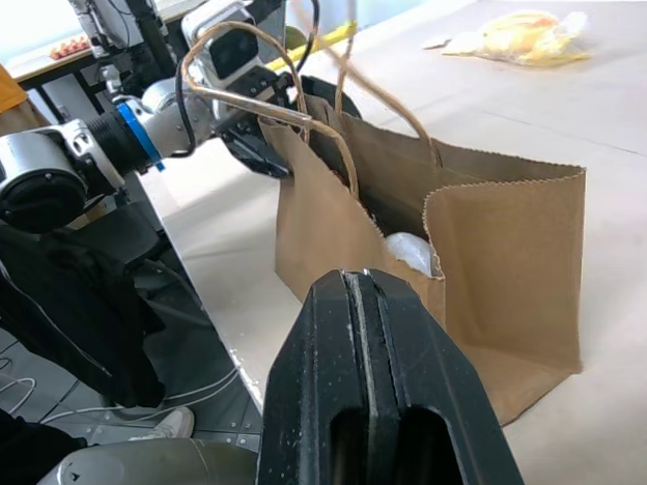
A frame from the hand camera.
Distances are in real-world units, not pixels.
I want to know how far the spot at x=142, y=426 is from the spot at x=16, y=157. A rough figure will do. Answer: 1.14 meters
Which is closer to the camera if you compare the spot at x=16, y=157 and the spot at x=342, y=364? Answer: the spot at x=342, y=364
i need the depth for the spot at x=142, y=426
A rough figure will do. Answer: 1.21 meters
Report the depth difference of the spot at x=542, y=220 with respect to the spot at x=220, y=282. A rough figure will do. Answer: -0.20 meters
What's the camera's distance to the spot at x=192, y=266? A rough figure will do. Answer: 0.40 meters
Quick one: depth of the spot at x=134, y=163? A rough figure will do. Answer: 0.35 meters
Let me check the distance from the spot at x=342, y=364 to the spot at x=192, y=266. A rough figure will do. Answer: 0.36 meters
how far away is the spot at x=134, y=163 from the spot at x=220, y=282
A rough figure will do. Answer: 0.13 meters
